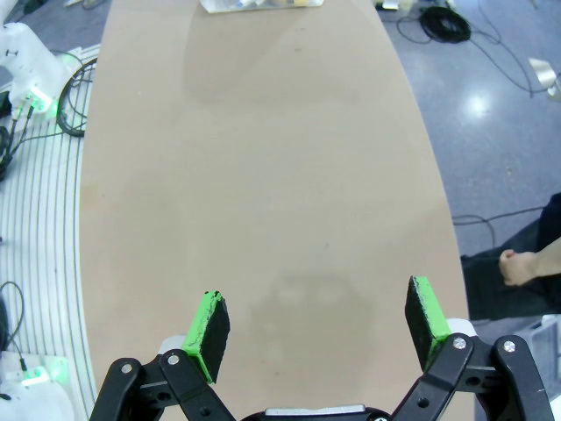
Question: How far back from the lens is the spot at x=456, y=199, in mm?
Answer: 1223

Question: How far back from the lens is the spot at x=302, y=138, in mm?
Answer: 427

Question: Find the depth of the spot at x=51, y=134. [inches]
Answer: 24.1

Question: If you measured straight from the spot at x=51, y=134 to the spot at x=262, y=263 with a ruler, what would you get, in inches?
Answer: 24.2

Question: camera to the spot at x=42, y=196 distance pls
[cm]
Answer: 57.4

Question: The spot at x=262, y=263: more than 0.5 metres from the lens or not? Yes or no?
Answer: no

